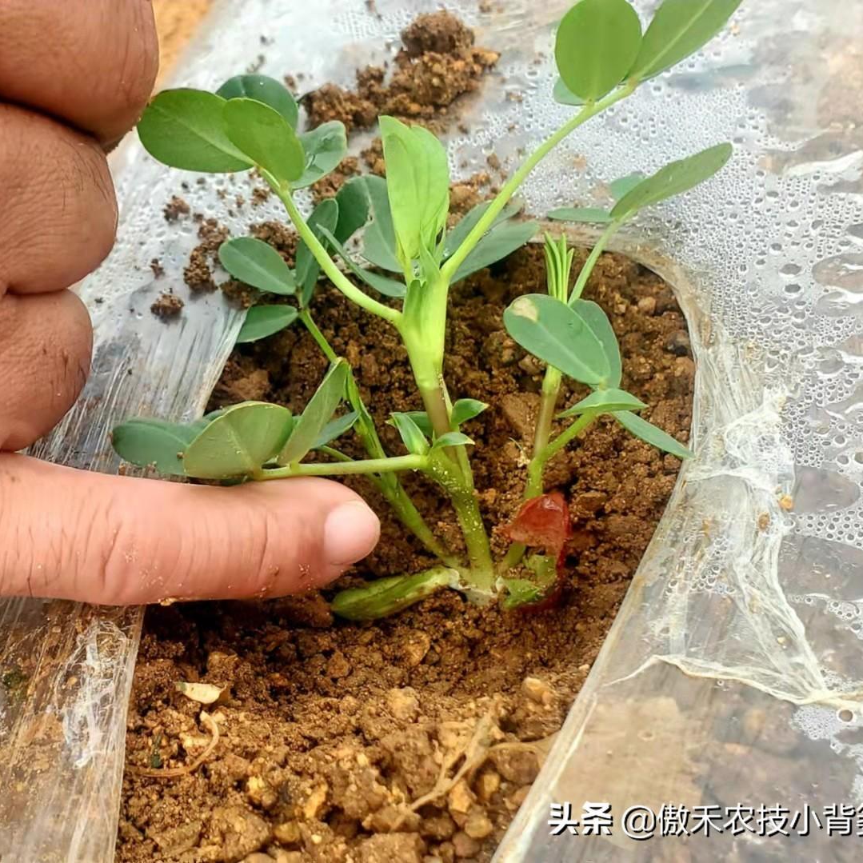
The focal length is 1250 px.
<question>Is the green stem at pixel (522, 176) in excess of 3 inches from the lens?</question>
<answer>Yes</answer>
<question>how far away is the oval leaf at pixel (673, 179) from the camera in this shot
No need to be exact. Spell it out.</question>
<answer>Eight inches</answer>
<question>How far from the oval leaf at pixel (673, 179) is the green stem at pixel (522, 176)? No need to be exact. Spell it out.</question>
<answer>One inch</answer>
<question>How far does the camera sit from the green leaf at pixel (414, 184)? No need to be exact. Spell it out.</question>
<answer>Seven inches</answer>
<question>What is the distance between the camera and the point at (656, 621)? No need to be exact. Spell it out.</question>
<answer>Seven inches</answer>
